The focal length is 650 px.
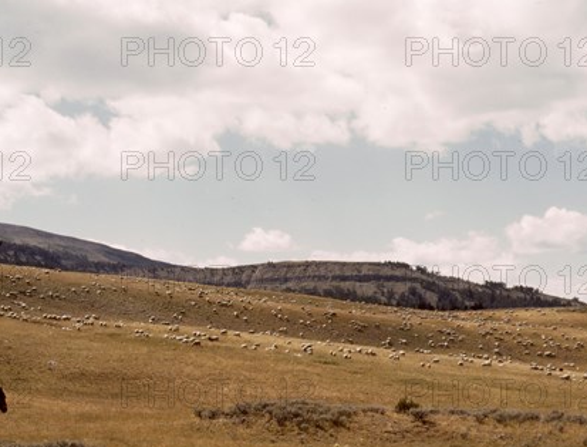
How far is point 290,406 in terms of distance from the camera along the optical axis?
1527 inches

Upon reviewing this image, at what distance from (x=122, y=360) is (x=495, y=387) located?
31.2m

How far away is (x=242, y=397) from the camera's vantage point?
150 feet

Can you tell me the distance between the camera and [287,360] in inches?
2288

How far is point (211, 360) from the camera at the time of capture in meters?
54.0

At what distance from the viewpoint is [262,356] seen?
58.2 m

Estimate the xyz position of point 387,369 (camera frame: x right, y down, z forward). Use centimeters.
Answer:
(848, 1327, 5904)

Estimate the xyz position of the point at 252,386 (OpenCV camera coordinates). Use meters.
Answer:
(-3.11, 12.28, 48.42)

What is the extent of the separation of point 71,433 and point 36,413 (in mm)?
5425

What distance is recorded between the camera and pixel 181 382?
47881 mm

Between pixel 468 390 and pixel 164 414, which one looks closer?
pixel 164 414

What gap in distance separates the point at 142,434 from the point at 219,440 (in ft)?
12.8

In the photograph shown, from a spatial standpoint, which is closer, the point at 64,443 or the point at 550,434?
the point at 64,443

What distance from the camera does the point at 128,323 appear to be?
72473mm

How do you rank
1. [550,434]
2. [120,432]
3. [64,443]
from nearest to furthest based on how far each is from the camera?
[64,443], [120,432], [550,434]

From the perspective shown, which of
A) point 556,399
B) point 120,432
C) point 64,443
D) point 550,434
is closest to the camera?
point 64,443

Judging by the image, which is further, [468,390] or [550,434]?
[468,390]

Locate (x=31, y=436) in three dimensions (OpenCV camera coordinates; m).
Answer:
(-12.28, 10.00, 29.62)

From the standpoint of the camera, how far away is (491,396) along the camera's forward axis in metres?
51.9

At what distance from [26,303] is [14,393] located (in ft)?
126

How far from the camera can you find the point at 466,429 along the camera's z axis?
38.1m

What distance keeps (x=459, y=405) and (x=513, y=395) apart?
7.48 metres

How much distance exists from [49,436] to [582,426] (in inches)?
1205
